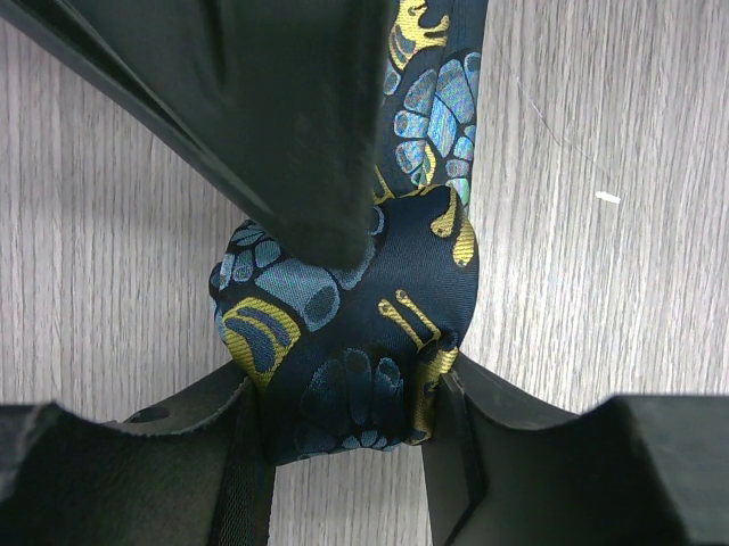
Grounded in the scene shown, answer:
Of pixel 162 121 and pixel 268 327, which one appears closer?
pixel 162 121

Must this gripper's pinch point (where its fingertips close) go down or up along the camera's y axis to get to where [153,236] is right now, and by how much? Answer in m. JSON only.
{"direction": "up", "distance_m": 0.032}

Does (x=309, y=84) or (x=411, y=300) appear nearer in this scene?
(x=309, y=84)

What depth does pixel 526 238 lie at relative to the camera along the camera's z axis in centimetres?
15.4

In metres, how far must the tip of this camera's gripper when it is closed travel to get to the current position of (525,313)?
0.060

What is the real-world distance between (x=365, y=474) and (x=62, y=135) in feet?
0.513

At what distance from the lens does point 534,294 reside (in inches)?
6.13

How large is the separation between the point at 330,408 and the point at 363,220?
0.145 feet

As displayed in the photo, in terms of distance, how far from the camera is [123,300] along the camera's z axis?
0.153m

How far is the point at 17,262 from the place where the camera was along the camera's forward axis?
15.1cm

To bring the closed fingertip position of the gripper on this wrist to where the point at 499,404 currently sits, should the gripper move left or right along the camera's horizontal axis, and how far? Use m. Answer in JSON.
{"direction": "right", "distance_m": 0.027}

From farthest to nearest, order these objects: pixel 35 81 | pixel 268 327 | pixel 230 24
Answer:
1. pixel 35 81
2. pixel 268 327
3. pixel 230 24

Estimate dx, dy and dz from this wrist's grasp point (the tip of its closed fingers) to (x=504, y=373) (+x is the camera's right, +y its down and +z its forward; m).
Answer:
(0.052, 0.017, 0.009)

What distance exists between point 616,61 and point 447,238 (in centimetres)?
10.8

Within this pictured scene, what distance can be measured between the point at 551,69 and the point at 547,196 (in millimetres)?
42

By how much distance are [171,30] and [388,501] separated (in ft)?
0.514

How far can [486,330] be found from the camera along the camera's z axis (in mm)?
156

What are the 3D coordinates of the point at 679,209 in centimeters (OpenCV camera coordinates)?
(11.0, -2.3, 15.4)

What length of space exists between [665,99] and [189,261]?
0.172 metres

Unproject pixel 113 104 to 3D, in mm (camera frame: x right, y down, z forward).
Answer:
(-84, -57, 148)

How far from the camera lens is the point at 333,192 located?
2.91 inches

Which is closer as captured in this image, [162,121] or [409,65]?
[162,121]

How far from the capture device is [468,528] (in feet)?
0.260

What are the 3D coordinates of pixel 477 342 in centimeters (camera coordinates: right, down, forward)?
(3.9, 2.4, 15.7)

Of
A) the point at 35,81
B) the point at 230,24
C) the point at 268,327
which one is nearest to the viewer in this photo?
the point at 230,24

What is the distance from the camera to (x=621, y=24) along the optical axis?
149 millimetres

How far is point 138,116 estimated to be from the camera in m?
0.065
